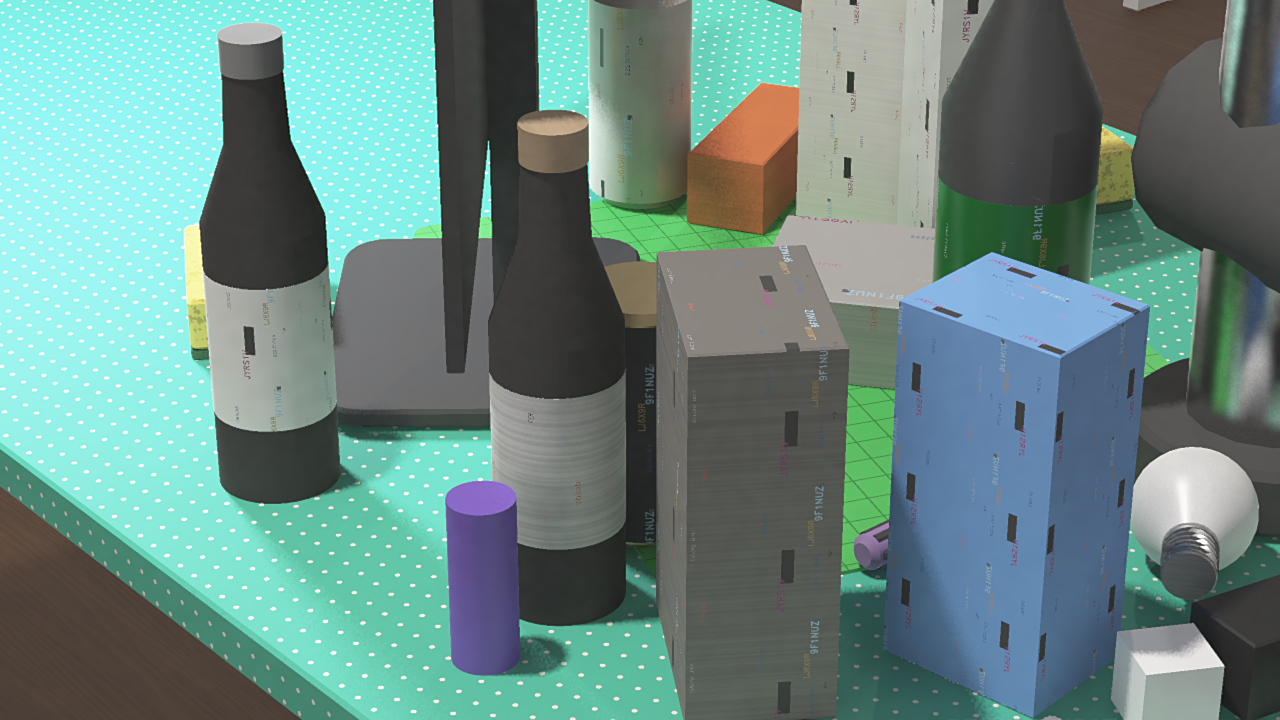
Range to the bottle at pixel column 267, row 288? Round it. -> About 1.3 m
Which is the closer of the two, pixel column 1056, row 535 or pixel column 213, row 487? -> Pixel column 1056, row 535
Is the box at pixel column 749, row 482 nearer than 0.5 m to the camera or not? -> No
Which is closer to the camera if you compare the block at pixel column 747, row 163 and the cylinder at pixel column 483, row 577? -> The cylinder
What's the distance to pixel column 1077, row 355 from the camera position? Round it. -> About 1.1 m
